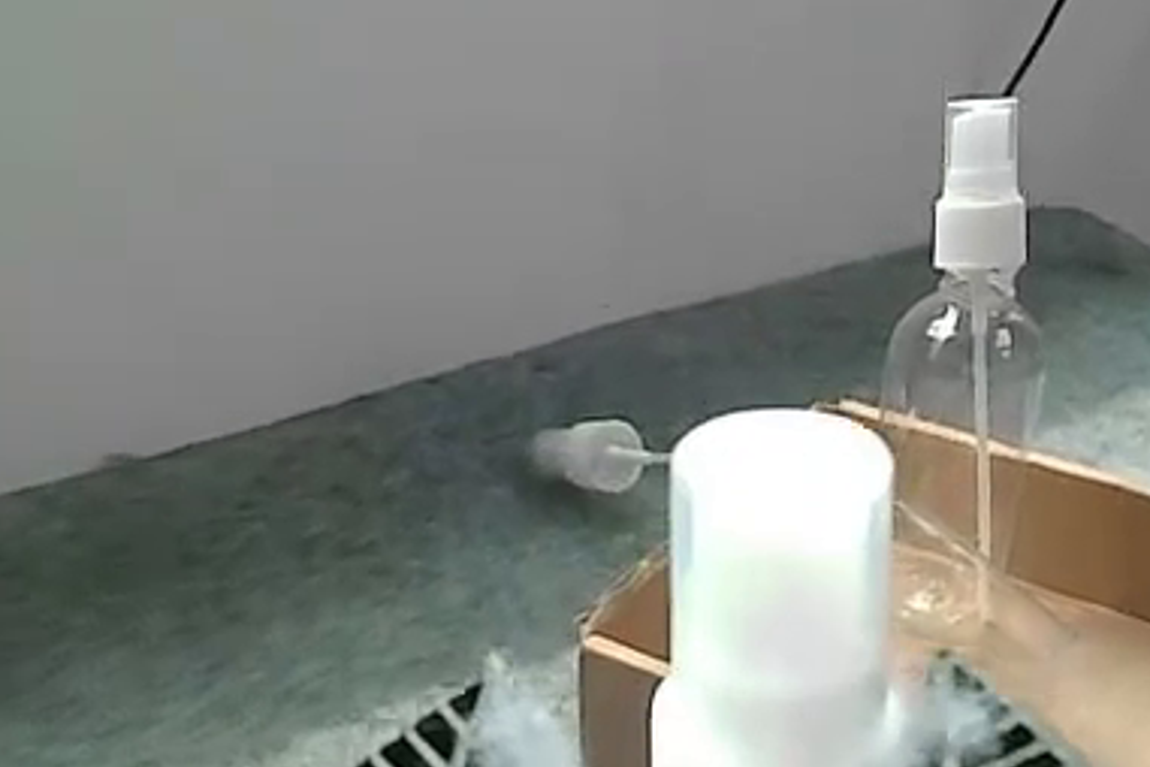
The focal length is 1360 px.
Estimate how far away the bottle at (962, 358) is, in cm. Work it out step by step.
Real size: about 15.6 cm
Opposite edges: (962, 101), (962, 641)
Apparent size = 641 - 101 = 540 px
Depth = focal length * real size / apparent size = 1360 * 15.6 / 540 = 39.3 cm
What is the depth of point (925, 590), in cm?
40.9
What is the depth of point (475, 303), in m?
0.550
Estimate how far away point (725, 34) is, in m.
0.569
